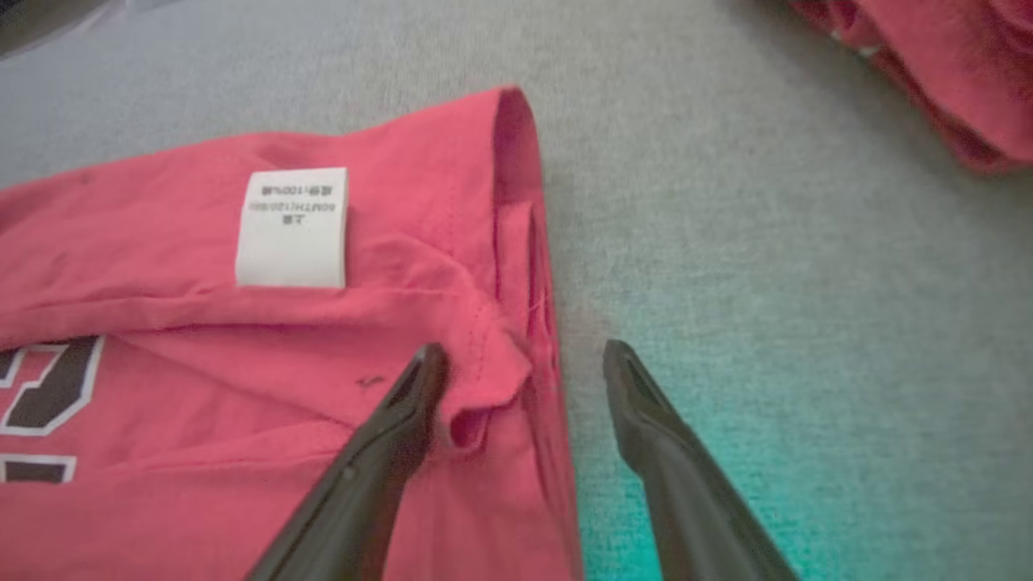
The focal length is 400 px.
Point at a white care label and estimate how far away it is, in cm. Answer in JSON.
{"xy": [292, 228], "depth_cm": 10.0}
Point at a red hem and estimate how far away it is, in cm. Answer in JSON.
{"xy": [516, 378], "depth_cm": 8.8}
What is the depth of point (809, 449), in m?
0.091
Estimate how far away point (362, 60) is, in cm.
16.7
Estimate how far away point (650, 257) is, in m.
0.112
